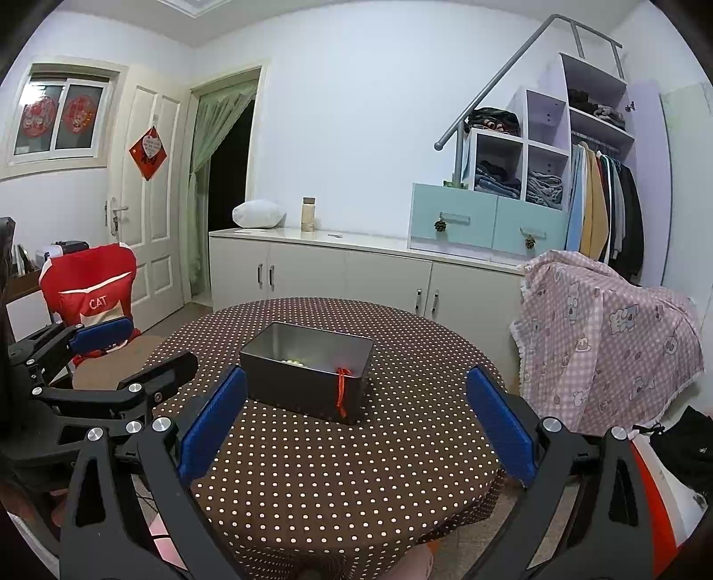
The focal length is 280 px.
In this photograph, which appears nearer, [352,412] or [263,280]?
[352,412]

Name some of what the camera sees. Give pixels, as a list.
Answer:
- red cord [341,391]

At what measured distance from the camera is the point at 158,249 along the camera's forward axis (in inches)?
69.17

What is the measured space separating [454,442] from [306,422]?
0.166 m

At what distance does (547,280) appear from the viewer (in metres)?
0.876

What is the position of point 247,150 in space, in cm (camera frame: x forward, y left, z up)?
(202.0, 92.9, 121.1)

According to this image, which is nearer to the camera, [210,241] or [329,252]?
[329,252]

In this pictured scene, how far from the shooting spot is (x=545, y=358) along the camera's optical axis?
0.796 m

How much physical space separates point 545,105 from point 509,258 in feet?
2.738

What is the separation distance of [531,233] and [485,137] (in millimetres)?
469

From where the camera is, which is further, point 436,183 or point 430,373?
point 436,183

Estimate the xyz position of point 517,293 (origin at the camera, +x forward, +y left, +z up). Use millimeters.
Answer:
(995, -664, -10)

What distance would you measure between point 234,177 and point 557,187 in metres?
2.409

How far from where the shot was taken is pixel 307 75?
1378 millimetres

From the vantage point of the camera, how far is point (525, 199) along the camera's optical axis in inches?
39.24

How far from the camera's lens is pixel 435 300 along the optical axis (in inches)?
43.20

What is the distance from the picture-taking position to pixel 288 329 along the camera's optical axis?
0.364 m

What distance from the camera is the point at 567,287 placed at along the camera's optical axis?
72.0 cm
